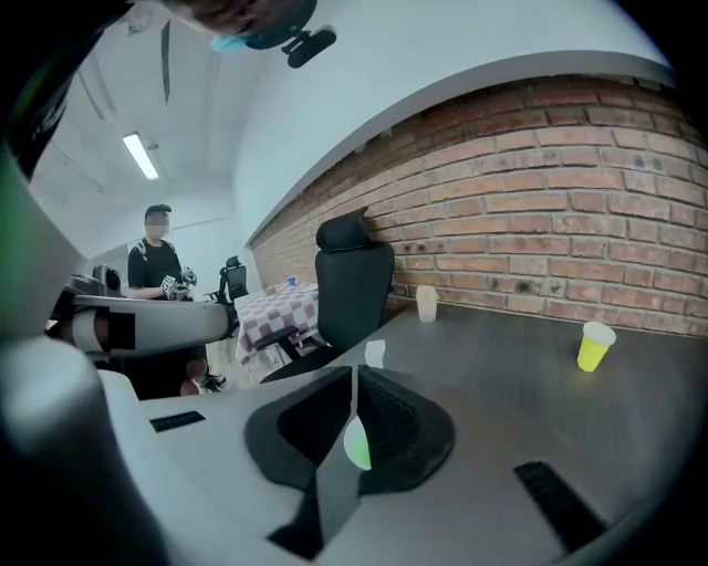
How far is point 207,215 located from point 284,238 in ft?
8.111

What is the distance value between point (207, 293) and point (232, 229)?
4.353 feet

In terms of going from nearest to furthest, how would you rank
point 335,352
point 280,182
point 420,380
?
point 420,380, point 335,352, point 280,182

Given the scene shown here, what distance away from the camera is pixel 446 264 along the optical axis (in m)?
0.505

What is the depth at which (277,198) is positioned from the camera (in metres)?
1.032

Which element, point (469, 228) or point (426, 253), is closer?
point (469, 228)

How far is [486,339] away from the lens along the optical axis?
323 mm

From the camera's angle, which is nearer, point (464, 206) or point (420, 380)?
point (420, 380)

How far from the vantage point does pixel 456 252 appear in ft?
1.541

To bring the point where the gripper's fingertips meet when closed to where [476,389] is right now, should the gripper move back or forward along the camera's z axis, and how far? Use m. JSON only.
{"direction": "forward", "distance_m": 0.110}

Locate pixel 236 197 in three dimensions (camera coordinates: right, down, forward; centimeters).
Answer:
(-207.8, -151.1, 235.0)

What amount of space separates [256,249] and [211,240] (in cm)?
102.0

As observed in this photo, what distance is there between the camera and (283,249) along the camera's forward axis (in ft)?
5.104

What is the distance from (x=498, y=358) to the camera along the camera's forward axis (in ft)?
0.854

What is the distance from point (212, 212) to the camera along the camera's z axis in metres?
2.440

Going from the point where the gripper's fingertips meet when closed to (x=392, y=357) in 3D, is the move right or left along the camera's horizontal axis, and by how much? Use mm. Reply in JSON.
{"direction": "right", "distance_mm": 90}

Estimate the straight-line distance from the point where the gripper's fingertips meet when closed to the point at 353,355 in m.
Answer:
0.303

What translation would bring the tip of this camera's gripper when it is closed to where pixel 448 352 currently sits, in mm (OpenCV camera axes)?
(212, 97, 218)

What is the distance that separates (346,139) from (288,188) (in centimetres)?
53.5

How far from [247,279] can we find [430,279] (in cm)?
345.2

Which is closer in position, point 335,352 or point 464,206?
point 464,206

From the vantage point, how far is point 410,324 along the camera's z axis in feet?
1.536

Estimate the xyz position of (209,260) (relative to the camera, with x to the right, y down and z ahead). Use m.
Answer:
(-2.742, -0.443, 2.534)

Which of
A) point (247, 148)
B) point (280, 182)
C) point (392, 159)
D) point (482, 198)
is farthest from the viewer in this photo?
point (247, 148)

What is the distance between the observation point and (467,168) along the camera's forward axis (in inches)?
14.31

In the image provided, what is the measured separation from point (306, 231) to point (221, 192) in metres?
2.961

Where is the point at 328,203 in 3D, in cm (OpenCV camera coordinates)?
(-15.1, -44.0, 85.8)
